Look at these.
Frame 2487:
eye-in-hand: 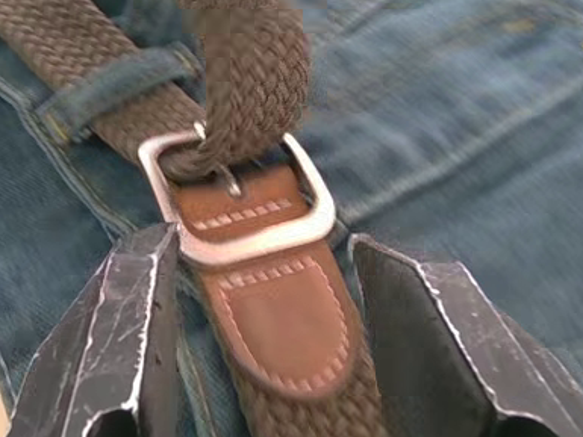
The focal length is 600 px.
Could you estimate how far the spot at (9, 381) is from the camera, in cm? 13.2 centimeters
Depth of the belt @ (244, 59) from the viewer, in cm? 14.0 centimeters
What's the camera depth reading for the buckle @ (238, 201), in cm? 14.6 centimeters
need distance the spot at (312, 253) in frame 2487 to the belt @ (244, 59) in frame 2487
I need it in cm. 4.9 centimeters
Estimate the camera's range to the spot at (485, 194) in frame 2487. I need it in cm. 16.8 centimeters
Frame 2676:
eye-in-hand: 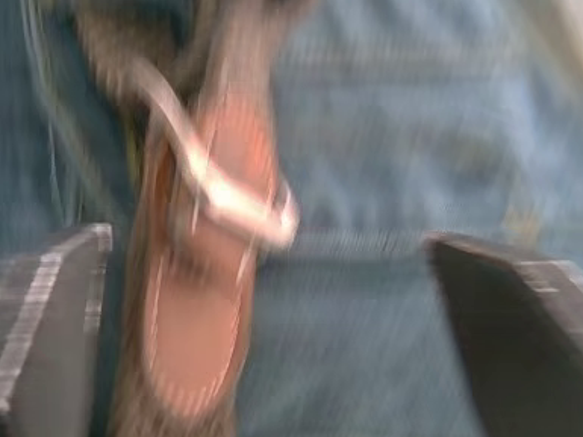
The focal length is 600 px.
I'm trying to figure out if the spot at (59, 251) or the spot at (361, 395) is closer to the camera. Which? The spot at (59, 251)
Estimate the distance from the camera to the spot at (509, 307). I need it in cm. 8.3 centimeters
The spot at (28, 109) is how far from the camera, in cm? 12.5 centimeters
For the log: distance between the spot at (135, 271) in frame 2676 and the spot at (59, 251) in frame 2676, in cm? 3.3 centimeters
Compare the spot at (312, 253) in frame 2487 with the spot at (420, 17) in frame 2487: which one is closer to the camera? The spot at (312, 253) in frame 2487
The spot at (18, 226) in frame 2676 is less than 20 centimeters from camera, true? Yes
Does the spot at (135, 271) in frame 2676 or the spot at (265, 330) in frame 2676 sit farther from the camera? The spot at (265, 330) in frame 2676
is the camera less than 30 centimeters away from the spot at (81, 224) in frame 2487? Yes
